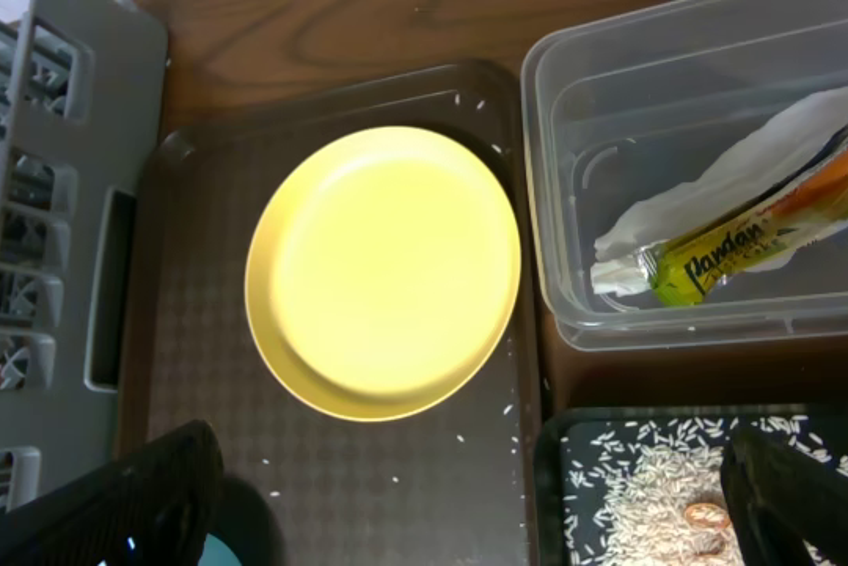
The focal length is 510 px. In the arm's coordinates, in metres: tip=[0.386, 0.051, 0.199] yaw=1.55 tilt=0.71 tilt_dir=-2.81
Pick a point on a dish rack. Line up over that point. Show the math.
Dish rack: at (66, 68)
Spot straight below the gripper: (569, 422)
Error right in the image ≈ -0.339 m
Error up in the image ≈ 0.242 m
Image right, in the arm's axes = (cos(yaw), sin(yaw)) = (cos(1.55), sin(1.55)) = (0.021, 1.000)
Image up, in the arm's axes = (-sin(yaw), cos(yaw)) = (-1.000, 0.021)
Move = error right · image right + error up · image up = -0.339 · (0.021, 1.000) + 0.242 · (-1.000, 0.021) = (-0.249, -0.334) m
Goal = tip + move = (0.386, 0.051) + (-0.249, -0.334) = (0.137, -0.283) m
Distance to move = √((-0.249)² + (-0.334)²) = 0.417 m
Lined up to begin with (within 0.02 m)? 0.417 ≥ 0.02, so no
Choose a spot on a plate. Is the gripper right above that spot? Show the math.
Plate: at (383, 261)
Spot straight below the gripper: (569, 422)
Error right in the image ≈ -0.115 m
Error up in the image ≈ 0.100 m
Image right, in the arm's axes = (cos(yaw), sin(yaw)) = (cos(1.55), sin(1.55)) = (0.021, 1.000)
Image up, in the arm's axes = (-sin(yaw), cos(yaw)) = (-1.000, 0.021)
Move = error right · image right + error up · image up = -0.115 · (0.021, 1.000) + 0.100 · (-1.000, 0.021) = (-0.102, -0.113) m
Goal = tip + move = (0.386, 0.051) + (-0.102, -0.113) = (0.284, -0.062) m
Distance to move = √((-0.102)² + (-0.113)²) = 0.152 m
Lined up (within 0.02 m)? 0.152 ≥ 0.02, so no
